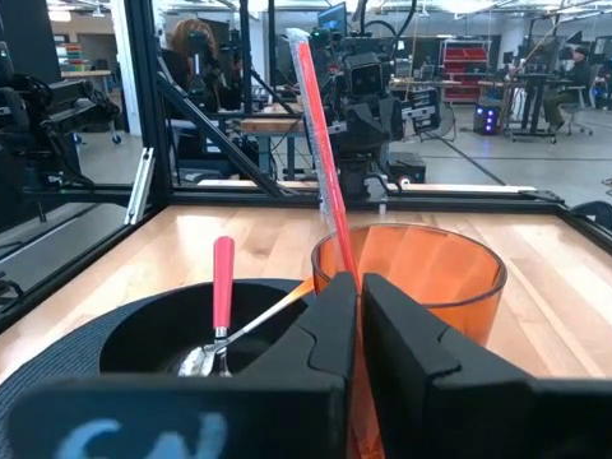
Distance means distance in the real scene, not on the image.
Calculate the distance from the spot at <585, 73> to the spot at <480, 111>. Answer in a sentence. They're about 124.1 cm apart.
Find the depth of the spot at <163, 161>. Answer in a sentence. That's 80.7 cm.
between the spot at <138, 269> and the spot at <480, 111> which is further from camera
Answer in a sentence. It would be the spot at <480, 111>.
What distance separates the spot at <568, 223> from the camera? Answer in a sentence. It's about 72.6 cm away.
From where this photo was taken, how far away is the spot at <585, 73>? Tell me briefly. Looks like 455.6 cm.
